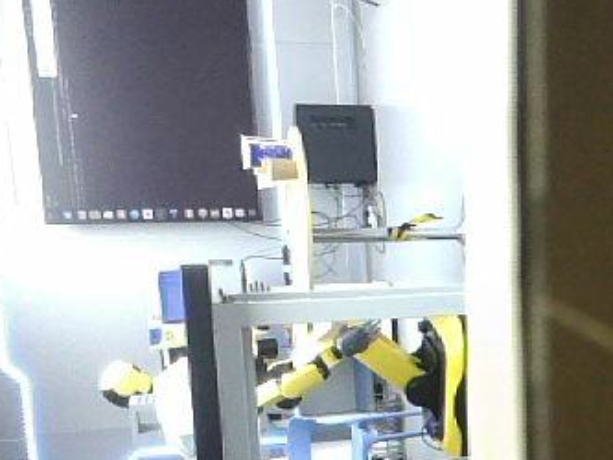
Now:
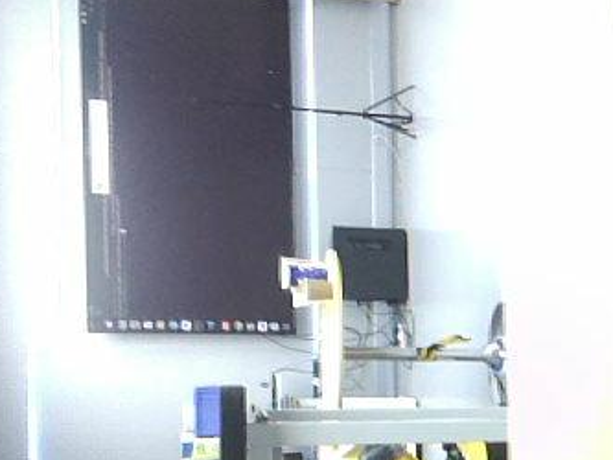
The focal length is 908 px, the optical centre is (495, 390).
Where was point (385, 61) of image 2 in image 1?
out of view
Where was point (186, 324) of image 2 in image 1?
[148, 213]
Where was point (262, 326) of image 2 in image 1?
[227, 213]
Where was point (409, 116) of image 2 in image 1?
out of view
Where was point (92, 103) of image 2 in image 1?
out of view
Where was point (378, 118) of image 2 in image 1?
out of view
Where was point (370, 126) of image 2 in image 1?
out of view
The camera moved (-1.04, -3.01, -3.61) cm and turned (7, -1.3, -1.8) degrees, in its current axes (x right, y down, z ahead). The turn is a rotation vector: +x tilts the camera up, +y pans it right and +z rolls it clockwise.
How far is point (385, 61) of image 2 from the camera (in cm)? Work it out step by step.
In image 1: out of view, so can't triangulate
Depth by eye ≈ 480.5 cm
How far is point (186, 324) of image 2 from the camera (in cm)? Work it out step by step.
In image 1: (148, 213)
Lens distortion: small
Without the rotation = (148, 213) rotated by (-7, 1.3, 1.8) degrees = (181, 317)
Disparity in y = 317 - 324 = -7 px, too small to triangulate
Depth by eye ≈ 446.5 cm
